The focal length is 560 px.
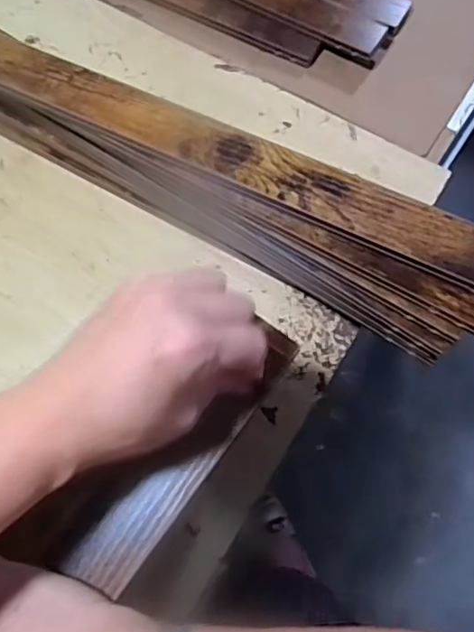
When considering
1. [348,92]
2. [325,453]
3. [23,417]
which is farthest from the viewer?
[325,453]

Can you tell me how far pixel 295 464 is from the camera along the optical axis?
1294mm

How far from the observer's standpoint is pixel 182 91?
60.7 cm

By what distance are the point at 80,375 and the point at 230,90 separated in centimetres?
44.9

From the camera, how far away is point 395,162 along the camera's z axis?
1.884 ft

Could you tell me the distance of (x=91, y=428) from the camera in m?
0.251

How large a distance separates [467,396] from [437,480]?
0.216m

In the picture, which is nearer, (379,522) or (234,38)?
(234,38)

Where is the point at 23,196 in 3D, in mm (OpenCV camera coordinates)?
(-227, -127, 573)

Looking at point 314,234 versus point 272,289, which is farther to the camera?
point 272,289

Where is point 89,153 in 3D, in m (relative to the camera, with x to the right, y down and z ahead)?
(-0.141, -0.156, 0.515)

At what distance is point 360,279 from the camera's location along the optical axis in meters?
0.426

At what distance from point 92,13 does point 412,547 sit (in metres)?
1.251

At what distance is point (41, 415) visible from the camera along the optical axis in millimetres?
249

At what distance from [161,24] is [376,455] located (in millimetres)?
1065

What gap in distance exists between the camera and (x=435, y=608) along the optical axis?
4.222 ft

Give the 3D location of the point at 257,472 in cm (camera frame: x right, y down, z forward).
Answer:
(1.7, 13.1, 48.8)

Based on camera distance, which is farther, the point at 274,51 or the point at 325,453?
the point at 325,453

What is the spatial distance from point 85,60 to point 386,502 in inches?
44.95

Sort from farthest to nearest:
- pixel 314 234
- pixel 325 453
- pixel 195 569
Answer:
1. pixel 325 453
2. pixel 195 569
3. pixel 314 234

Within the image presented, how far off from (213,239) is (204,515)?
9.66 inches

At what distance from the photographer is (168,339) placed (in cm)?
25.0

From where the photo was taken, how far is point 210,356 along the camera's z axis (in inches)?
10.22
